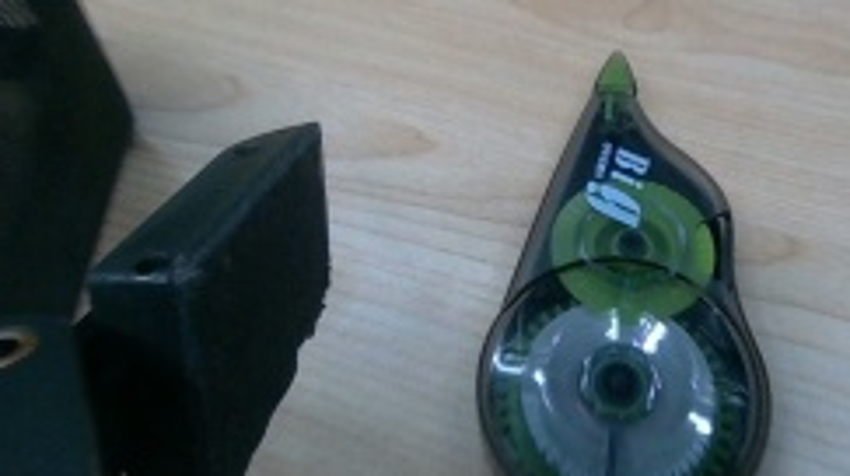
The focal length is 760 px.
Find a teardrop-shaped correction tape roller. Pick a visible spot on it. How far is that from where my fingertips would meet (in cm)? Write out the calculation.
Where the fingertips would meet: at (586, 198), depth ≈ 11.2 cm
Teardrop-shaped correction tape roller: at (624, 390), depth ≈ 12.5 cm
Forward = object depth − fingertip depth = 12.5 − 11.2 = 1.3 cm
Right of the fingertips ≈ 0.7 cm
Down from the fingertips ≈ 3.3 cm
Distance = √(forward² + right² + down²) = √(1.3² + 0.7² + 3.3²) = 3.6 cm
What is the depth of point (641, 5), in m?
0.20
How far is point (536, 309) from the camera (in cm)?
13.7
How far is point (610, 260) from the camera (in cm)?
14.0
